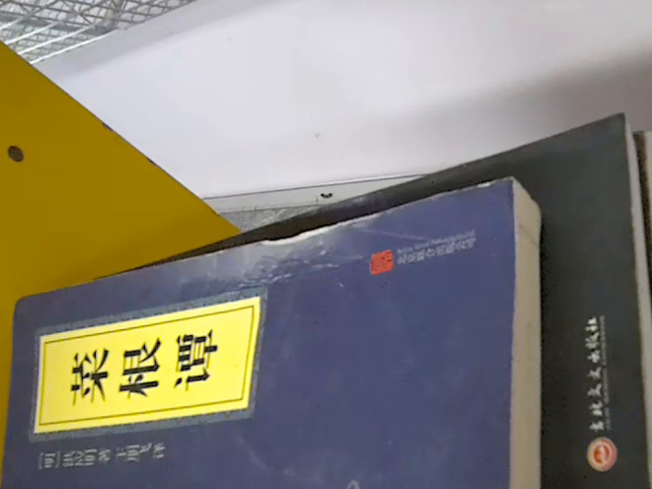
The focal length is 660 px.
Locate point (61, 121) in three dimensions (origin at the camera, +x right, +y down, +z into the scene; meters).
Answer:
(-0.101, -0.044, 0.290)

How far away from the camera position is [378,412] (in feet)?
0.48

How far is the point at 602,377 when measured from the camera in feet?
0.44

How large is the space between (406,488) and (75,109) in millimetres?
220

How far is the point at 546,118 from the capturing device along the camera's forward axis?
462 millimetres

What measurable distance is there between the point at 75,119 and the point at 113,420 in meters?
0.13

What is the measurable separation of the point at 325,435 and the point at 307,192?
20.07 inches

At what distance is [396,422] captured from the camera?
0.14 meters

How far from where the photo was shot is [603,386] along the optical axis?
5.20 inches

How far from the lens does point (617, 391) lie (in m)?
0.13

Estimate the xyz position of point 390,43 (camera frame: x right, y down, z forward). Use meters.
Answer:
(0.049, -0.129, 0.472)

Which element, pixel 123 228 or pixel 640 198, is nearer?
pixel 640 198

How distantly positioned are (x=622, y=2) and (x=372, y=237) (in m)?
0.28

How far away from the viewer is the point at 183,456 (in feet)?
0.60

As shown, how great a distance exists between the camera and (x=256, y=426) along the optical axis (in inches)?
6.69

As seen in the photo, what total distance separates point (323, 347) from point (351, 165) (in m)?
0.46

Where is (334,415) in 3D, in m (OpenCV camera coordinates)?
(0.003, 0.038, 0.155)

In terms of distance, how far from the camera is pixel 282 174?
0.68 m

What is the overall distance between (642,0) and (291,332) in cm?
30.3
